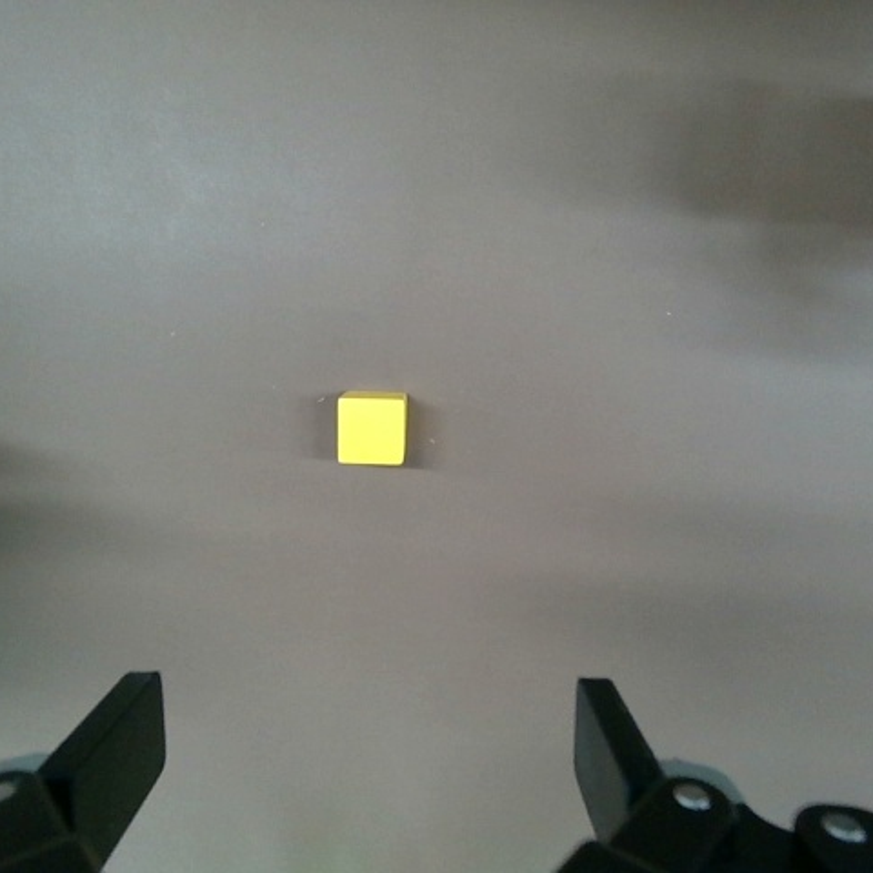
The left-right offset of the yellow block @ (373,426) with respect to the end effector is 2.2 centimeters to the left.
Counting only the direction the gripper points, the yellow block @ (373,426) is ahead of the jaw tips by 36.7 centimeters.
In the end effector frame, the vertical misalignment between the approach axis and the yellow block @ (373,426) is 2.7 centimeters up.
